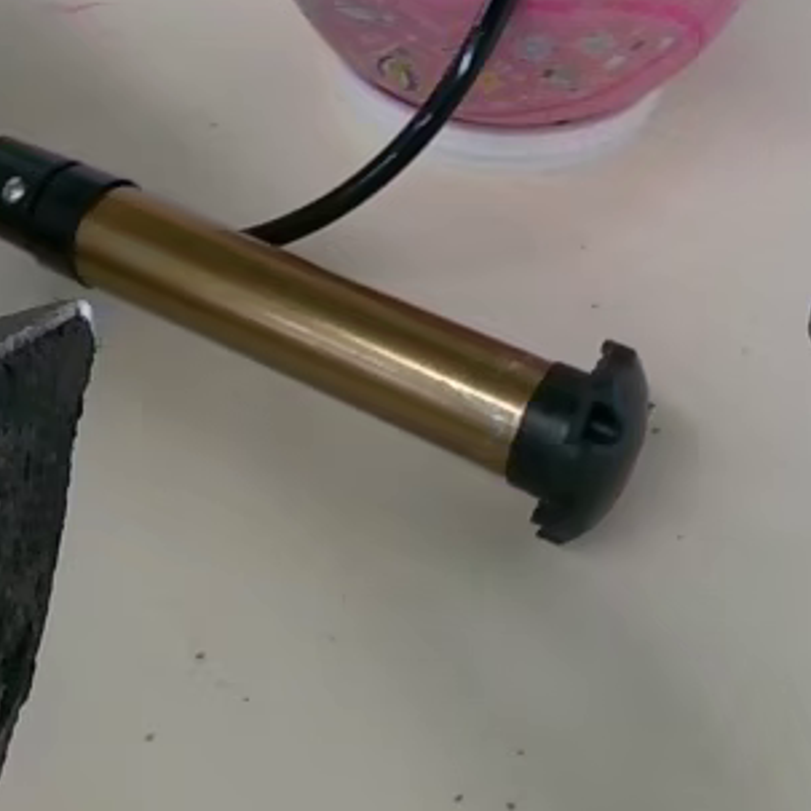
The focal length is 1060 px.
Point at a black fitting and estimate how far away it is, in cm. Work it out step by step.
Pixel: (584, 421)
Edge pixels: (539, 533), (619, 346)
Apparent span = √((619 - 539)² + (533 - 346)²) = 203 px
Real span ≈ 4.5 cm
Distance from the camera = focal length · real span / apparent span = 1060 · 4.5 / 203 = 23.5 cm
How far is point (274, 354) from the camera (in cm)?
25.0
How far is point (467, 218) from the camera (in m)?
0.33
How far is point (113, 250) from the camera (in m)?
0.27
